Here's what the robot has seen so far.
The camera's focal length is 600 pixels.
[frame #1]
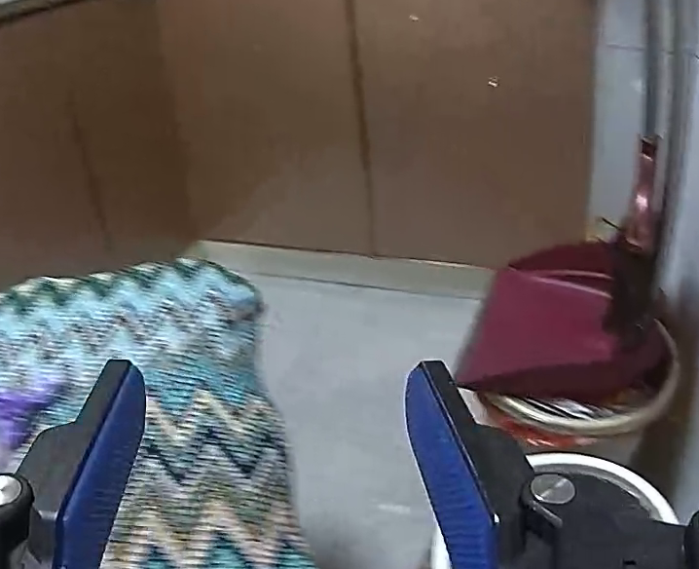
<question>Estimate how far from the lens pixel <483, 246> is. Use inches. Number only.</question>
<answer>48.7</answer>
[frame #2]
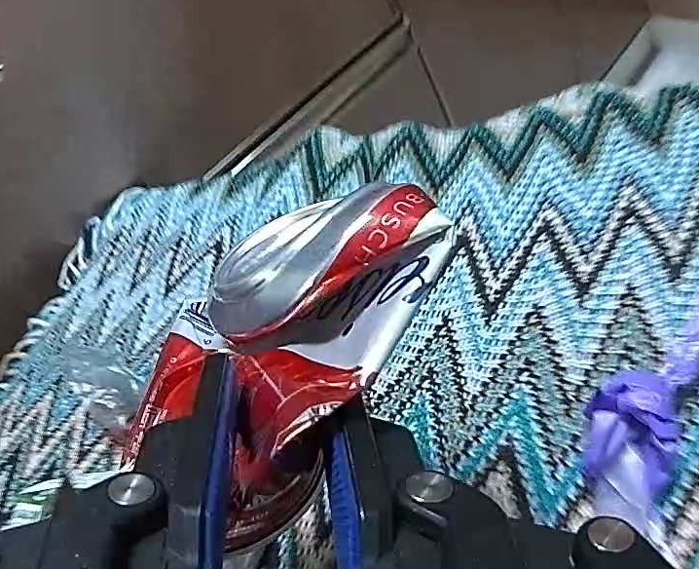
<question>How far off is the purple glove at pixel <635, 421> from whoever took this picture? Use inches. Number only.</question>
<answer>6.9</answer>
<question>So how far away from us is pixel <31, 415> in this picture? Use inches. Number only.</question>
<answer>13.8</answer>
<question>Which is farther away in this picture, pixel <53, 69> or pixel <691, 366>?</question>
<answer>pixel <53, 69></answer>
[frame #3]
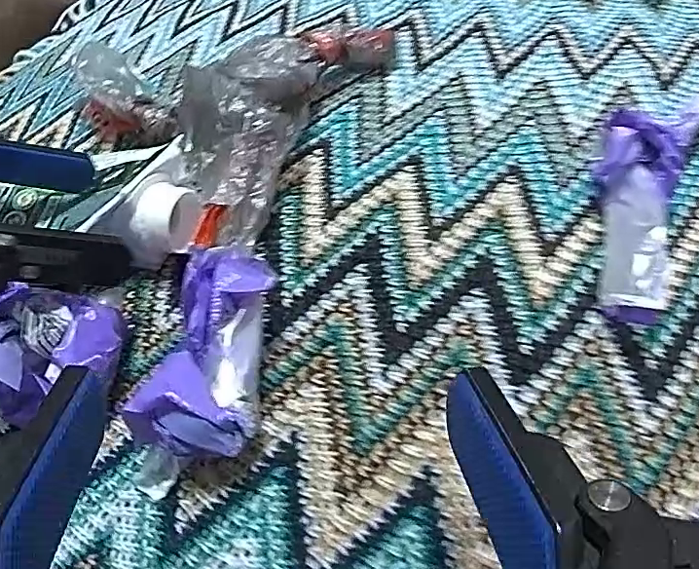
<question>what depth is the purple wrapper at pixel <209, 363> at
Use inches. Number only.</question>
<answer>6.8</answer>
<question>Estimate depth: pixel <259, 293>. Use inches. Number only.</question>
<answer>7.2</answer>
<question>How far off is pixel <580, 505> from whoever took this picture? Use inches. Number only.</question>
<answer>3.2</answer>
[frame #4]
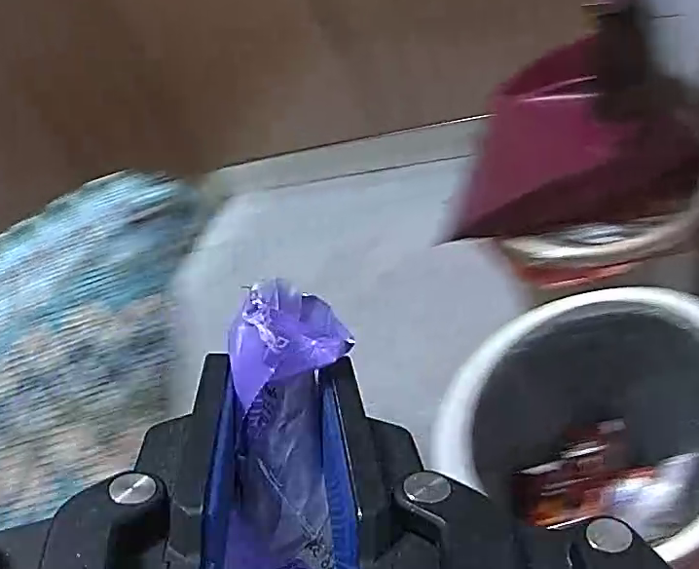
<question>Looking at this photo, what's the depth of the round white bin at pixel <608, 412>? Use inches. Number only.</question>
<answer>21.1</answer>
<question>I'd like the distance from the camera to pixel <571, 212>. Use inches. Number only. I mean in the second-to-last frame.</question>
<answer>8.7</answer>
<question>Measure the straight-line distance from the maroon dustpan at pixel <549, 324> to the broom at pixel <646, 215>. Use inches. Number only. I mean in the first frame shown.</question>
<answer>8.8</answer>
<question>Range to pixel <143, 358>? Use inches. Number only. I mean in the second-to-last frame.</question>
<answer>8.1</answer>
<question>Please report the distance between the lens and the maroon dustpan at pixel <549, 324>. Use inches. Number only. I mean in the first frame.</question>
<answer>28.9</answer>
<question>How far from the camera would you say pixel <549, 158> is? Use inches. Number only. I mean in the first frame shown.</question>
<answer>42.9</answer>
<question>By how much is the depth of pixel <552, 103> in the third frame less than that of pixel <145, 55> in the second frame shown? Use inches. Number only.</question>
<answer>8.2</answer>
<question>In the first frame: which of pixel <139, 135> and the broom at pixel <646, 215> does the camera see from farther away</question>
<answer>pixel <139, 135></answer>
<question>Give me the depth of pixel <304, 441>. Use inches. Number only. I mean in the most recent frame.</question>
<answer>4.0</answer>
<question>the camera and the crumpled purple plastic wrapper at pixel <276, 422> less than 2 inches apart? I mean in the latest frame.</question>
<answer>nope</answer>
